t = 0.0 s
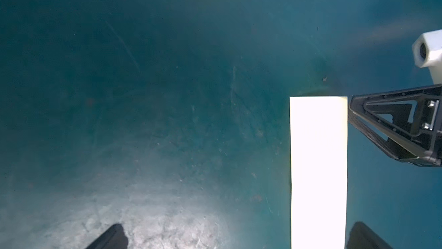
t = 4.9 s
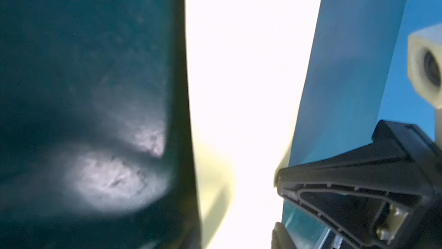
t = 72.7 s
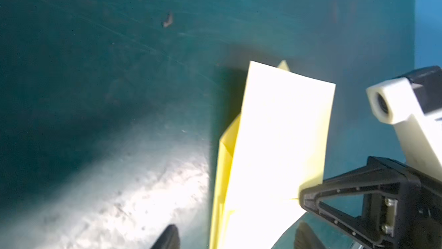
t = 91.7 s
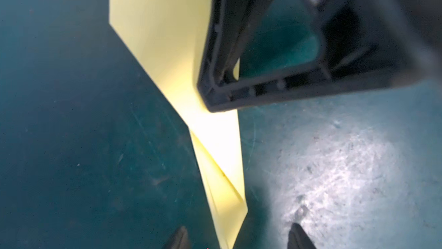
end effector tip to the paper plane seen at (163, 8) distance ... 11.0cm
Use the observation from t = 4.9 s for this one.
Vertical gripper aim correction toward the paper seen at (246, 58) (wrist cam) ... up
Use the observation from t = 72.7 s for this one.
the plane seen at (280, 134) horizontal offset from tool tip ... 3.7cm to the right
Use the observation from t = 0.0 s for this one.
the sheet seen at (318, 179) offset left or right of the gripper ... 9.9cm to the right
